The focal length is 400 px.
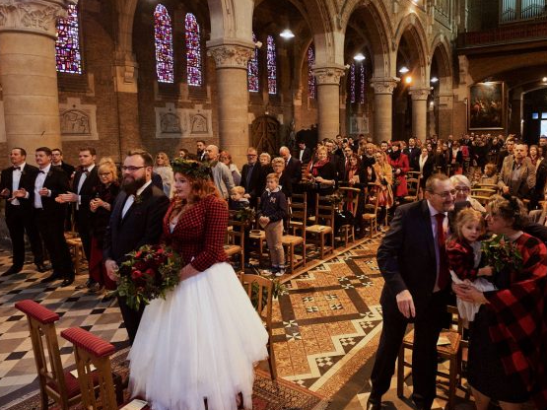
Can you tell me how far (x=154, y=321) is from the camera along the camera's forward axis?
2.81m

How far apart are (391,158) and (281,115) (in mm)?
8394

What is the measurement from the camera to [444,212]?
261 centimetres

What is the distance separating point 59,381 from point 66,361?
62.9 inches

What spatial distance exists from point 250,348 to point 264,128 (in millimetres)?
15769

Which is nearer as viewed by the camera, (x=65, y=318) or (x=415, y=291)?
(x=415, y=291)

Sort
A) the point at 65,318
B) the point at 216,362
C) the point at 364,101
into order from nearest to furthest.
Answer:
1. the point at 216,362
2. the point at 65,318
3. the point at 364,101

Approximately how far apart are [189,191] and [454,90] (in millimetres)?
22756

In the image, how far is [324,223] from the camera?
24.3ft

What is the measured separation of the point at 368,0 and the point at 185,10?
653cm

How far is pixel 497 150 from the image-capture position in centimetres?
1683

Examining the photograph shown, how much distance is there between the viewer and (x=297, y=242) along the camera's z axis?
5888mm

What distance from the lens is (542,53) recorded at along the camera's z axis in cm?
1859

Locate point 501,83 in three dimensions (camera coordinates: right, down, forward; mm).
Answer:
(13024, -6939, 20547)

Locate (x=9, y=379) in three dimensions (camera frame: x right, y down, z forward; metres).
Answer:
(-2.19, 1.45, 3.91)

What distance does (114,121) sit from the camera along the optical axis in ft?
42.3

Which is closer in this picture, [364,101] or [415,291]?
[415,291]

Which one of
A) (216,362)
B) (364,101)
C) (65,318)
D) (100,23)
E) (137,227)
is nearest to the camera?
(216,362)

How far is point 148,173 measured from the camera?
11.6 ft

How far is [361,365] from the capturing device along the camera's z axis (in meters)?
3.63

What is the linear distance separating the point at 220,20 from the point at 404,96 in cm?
1957

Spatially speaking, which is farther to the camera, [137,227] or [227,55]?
[227,55]

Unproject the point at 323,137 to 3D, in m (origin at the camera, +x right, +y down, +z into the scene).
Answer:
(1.68, -2.21, 12.59)
